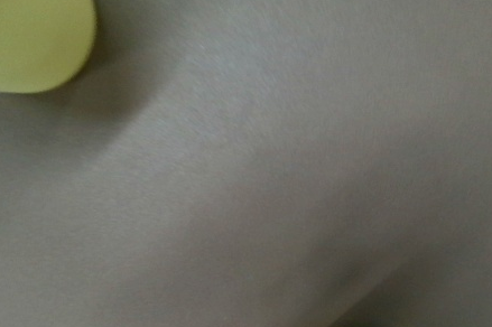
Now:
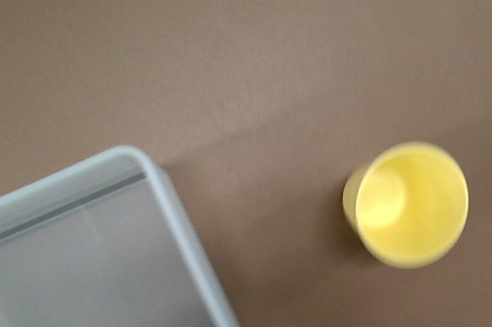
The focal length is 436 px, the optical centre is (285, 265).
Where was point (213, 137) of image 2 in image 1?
out of view
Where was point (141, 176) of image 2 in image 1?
out of view
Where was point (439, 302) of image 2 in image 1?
[263, 203]
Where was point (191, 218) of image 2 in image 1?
out of view
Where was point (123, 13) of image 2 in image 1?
out of view
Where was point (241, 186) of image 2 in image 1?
out of view
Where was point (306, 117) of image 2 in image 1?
out of view
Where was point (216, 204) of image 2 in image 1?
out of view
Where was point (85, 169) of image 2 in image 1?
out of view
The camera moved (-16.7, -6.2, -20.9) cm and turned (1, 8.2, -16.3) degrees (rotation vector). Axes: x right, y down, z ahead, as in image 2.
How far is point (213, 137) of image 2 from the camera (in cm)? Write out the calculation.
In image 1: out of view, so can't triangulate
Estimated depth ≈ 33.7 cm
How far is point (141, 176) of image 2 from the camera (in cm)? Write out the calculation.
In image 1: out of view, so can't triangulate
Estimated depth ≈ 33.6 cm
